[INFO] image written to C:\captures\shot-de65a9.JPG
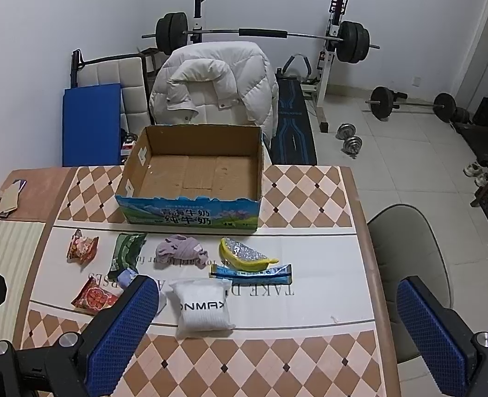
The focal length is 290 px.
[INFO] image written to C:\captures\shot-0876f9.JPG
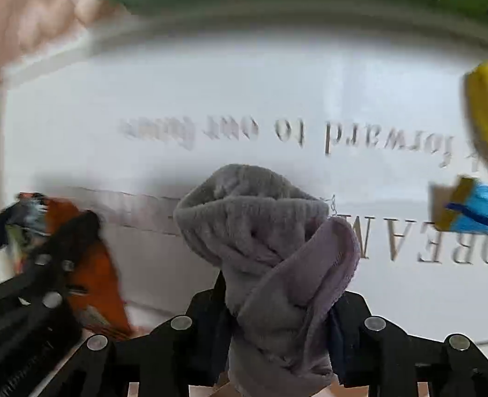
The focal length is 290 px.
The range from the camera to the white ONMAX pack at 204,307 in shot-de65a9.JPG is 51.4 centimeters.
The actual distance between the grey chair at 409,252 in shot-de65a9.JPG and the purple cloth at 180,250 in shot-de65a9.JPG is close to 50.5 centimeters.
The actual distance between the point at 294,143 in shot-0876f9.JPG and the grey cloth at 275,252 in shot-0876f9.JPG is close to 8.8 centimeters.
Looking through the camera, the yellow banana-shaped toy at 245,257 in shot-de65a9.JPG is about 61.7 centimeters away.
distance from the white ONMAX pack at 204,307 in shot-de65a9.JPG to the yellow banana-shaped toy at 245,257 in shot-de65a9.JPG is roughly 15.2 centimeters
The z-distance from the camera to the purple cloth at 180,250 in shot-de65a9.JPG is 60.9 centimeters.
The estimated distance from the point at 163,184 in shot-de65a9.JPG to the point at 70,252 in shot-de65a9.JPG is 30.7 centimeters.
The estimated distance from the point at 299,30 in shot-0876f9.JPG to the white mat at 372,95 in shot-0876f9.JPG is 5.9 centimeters.
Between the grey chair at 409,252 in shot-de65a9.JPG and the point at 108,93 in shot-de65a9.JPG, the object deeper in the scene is the point at 108,93 in shot-de65a9.JPG.
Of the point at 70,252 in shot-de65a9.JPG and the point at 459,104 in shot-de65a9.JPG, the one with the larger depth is the point at 459,104 in shot-de65a9.JPG.
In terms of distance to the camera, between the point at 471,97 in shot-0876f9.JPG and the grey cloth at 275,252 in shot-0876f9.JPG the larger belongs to the point at 471,97 in shot-0876f9.JPG.
